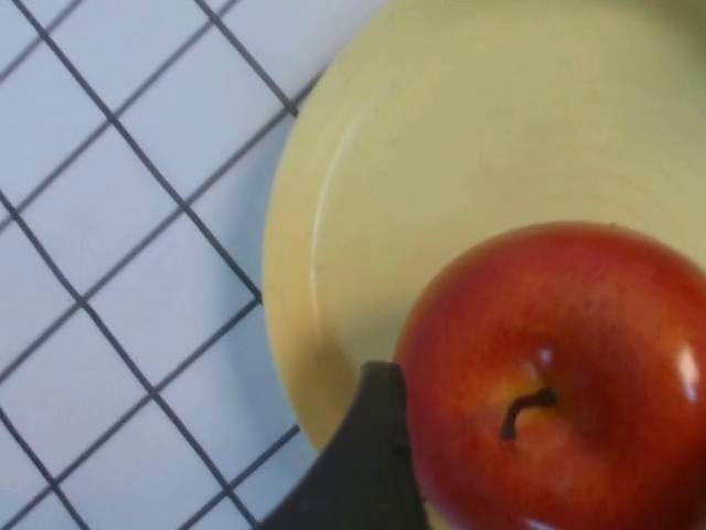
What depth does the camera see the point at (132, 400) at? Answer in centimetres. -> 23.4 centimeters
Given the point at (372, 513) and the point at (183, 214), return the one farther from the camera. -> the point at (183, 214)
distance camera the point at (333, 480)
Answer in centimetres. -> 7.3 centimeters
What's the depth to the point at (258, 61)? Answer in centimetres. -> 22.9 centimeters
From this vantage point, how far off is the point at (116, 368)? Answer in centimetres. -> 23.5 centimeters
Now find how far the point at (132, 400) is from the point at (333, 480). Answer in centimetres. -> 17.8 centimeters
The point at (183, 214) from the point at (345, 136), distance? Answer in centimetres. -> 6.5 centimeters
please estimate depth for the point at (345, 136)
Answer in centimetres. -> 21.0 centimeters
